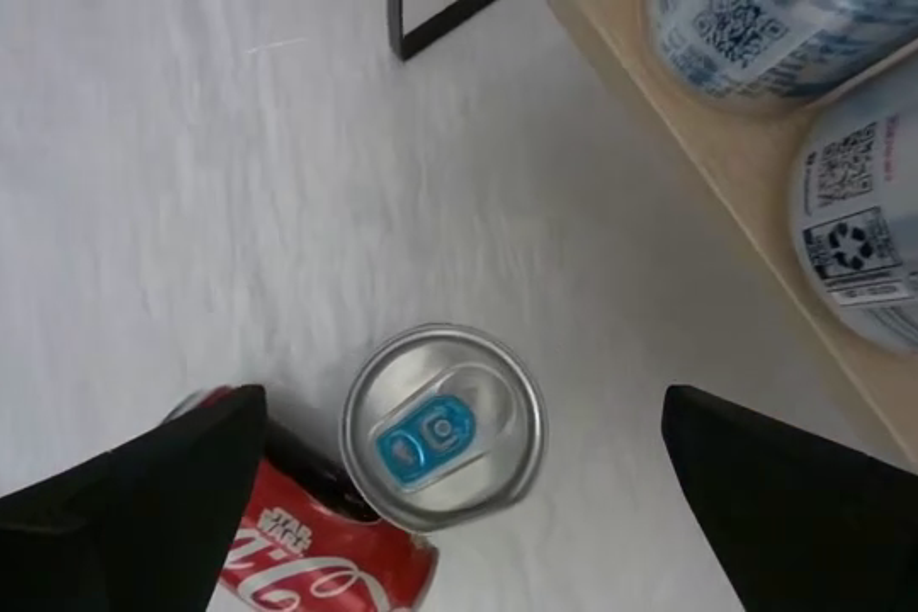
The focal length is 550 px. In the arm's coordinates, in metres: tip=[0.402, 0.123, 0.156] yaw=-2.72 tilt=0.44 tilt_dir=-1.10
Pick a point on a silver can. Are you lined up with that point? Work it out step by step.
Silver can: pixel (444, 427)
Going straight down, the gripper lands at: (453, 398)
Offset right in the image ≈ -0.002 m
Offset up in the image ≈ -0.007 m
Image right, in the arm's axes = (cos(yaw), sin(yaw)) = (cos(-2.72), sin(-2.72)) = (-0.912, -0.409)
Image up, in the arm's axes = (-sin(yaw), cos(yaw)) = (0.409, -0.912)
Move = offset right * image right + offset up * image up = -0.002 * (-0.912, -0.409) + (-0.007) * (0.409, -0.912) = (-0.001, 0.007) m
Goal = tip + move = (0.402, 0.123) + (-0.001, 0.007) = (0.401, 0.130) m
Length of the move = sqrt((-0.001)^2 + 0.007^2) = 0.007 m
Lined up (within 0.02 m)? 0.007 < 0.02, so yes
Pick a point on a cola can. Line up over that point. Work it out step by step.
Cola can: pixel (320, 558)
Going straight down, the gripper lands at: (453, 398)
Offset right in the image ≈ -0.046 m
Offset up in the image ≈ -0.063 m
Image right, in the arm's axes = (cos(yaw), sin(yaw)) = (cos(-2.72), sin(-2.72)) = (-0.912, -0.409)
Image up, in the arm's axes = (-sin(yaw), cos(yaw)) = (0.409, -0.912)
Move = offset right * image right + offset up * image up = -0.046 * (-0.912, -0.409) + (-0.063) * (0.409, -0.912) = (0.016, 0.076) m
Goal = tip + move = (0.402, 0.123) + (0.016, 0.076) = (0.418, 0.199) m
Length of the move = sqrt(0.016^2 + 0.076^2) = 0.078 m
Lined up already (within 0.02 m)? 0.078 >= 0.02, so no
